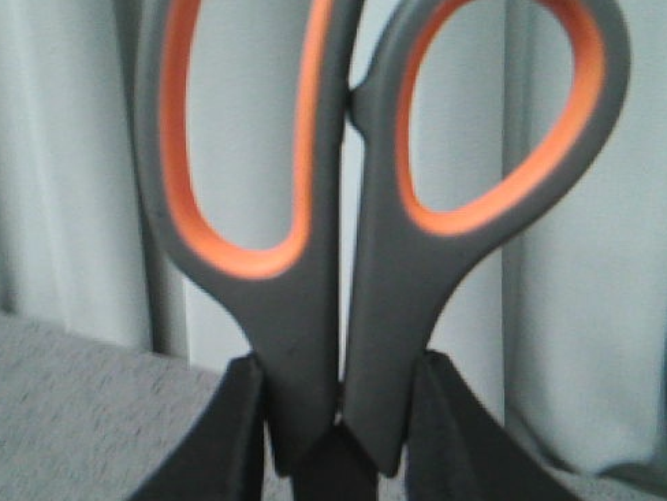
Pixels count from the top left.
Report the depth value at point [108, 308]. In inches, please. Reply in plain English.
Close to 21.6 inches.

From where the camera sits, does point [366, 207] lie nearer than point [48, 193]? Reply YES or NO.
YES

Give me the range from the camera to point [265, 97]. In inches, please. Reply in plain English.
17.6 inches, roughly.

